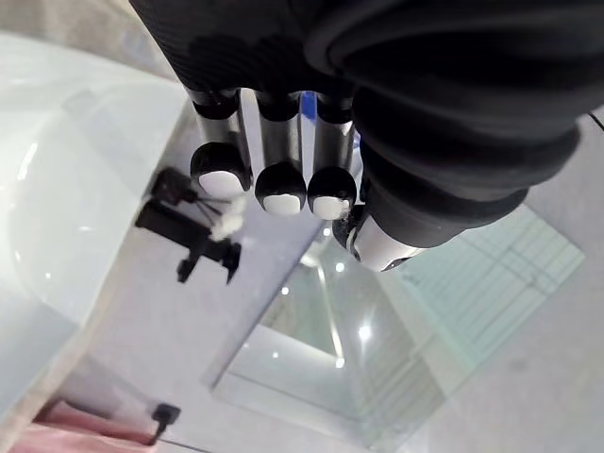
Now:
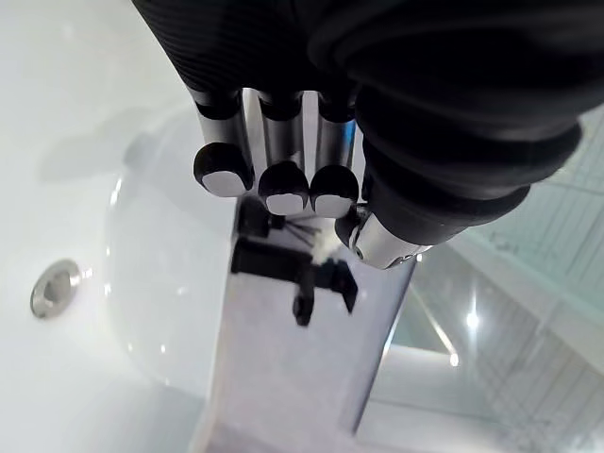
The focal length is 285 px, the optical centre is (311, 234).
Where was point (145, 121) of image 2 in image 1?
[89, 78]
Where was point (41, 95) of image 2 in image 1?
[10, 46]
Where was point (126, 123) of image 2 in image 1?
[72, 74]
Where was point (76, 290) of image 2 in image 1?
out of view
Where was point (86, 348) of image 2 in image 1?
out of view
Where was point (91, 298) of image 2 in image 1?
out of view
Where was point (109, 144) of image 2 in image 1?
[51, 86]
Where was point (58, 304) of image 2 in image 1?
out of view
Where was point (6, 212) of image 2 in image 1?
out of view
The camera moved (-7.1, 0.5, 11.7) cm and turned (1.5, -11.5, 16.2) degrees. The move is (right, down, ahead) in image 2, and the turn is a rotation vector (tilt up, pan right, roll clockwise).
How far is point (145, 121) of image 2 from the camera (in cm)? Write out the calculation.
Same point in image 1: (89, 78)
Lens distortion: small
Corrected for the turn = (89, 78) rotated by (-1.5, 11.5, -16.2) degrees = (143, 158)
Shift in y = 158 − 121 = 37 px
Pixels from centre = 158 − 234 = -76 px
Depth = (focal length × move down − pixels from centre × move ahead) / shift = (285 × 0.5 − (-76) × 11.7) / 37 = (142.5 − (-889.2)) / 37 = 1031.7 / 37 = 27.9 cm
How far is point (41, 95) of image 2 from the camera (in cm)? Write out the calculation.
Same point in image 1: (10, 46)
Lens distortion: too large to triangulate
Depth ≈ 18.7 cm
